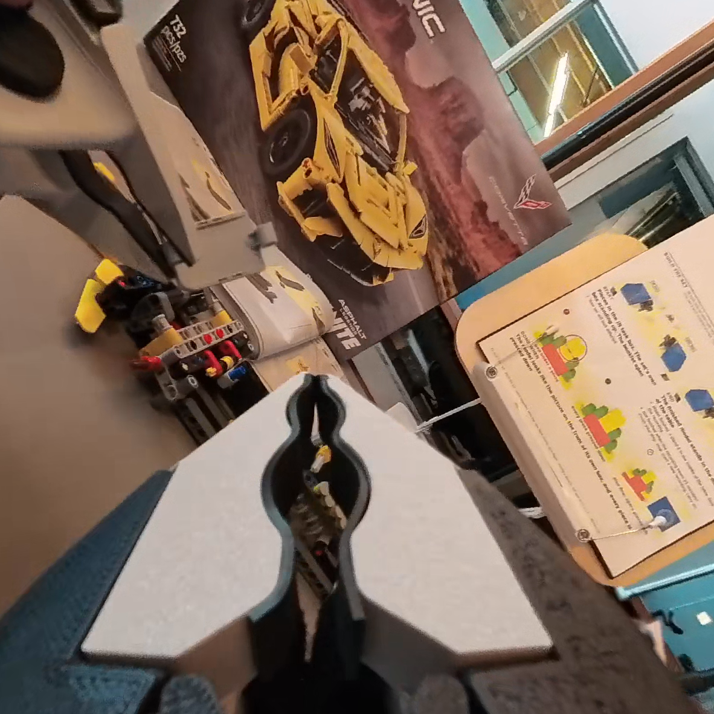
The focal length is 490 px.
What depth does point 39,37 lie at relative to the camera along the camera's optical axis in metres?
0.132

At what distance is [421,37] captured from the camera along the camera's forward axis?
0.493 m

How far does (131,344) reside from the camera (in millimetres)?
248

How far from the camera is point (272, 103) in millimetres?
519

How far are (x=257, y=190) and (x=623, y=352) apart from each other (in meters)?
0.425

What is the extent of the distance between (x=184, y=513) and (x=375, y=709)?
0.185 m

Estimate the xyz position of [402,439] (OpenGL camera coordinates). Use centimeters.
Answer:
(0.9, -1.9, -10.4)

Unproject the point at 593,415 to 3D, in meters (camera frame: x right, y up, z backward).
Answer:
(0.247, -0.069, -0.534)

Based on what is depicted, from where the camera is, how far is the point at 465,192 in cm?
50.4

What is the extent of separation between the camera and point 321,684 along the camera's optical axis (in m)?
0.212

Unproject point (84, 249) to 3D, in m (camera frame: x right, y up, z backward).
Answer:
(-0.146, 0.054, -0.260)

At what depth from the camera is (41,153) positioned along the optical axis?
0.502 feet

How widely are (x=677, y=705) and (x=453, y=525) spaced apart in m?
0.036

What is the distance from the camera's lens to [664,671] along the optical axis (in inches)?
2.34

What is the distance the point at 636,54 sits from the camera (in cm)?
360.6
